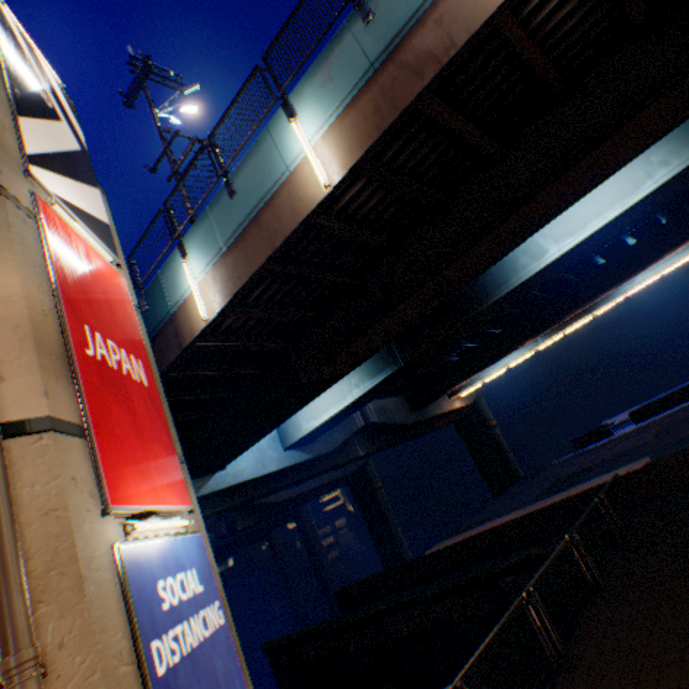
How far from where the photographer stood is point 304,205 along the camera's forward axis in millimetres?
9749

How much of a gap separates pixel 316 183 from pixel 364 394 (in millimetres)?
12822

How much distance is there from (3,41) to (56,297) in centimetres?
493

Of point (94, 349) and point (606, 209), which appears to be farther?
point (606, 209)

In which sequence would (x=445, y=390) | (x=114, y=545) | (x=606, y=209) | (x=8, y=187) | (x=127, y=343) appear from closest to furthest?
(x=114, y=545) < (x=8, y=187) < (x=127, y=343) < (x=606, y=209) < (x=445, y=390)

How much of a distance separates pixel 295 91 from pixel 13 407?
8002mm

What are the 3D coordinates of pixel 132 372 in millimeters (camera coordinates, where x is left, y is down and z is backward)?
(3123, 375, -7434)

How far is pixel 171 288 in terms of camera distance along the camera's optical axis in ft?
43.9

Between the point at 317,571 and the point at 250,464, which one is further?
the point at 317,571

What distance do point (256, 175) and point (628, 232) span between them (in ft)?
64.2

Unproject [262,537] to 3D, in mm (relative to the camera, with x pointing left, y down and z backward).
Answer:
(13137, 31691, -83184)

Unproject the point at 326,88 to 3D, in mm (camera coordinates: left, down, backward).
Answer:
(348, -5212, -9099)

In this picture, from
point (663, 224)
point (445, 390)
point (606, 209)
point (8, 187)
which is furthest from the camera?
point (445, 390)

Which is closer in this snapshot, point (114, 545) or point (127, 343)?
point (114, 545)

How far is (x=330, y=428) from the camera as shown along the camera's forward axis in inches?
980

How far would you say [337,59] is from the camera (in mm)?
8847

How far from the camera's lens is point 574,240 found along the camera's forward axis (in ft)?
46.5

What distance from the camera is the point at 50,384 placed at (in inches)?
205

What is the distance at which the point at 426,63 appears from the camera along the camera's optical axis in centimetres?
754

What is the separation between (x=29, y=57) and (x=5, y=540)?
8710 millimetres

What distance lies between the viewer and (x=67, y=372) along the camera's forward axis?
567cm

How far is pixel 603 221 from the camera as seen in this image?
1353cm

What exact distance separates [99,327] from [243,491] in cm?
1808
